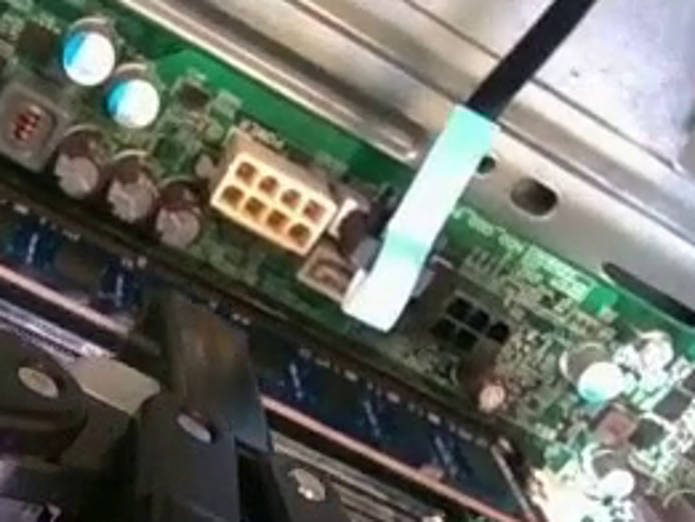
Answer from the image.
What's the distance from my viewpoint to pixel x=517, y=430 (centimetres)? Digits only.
20.8

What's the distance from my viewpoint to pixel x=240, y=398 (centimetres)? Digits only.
13.9

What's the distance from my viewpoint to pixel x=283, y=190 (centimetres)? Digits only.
17.2

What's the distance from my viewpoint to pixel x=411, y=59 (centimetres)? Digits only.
19.2

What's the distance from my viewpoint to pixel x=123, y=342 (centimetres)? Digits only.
15.1

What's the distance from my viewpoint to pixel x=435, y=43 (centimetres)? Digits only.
19.2

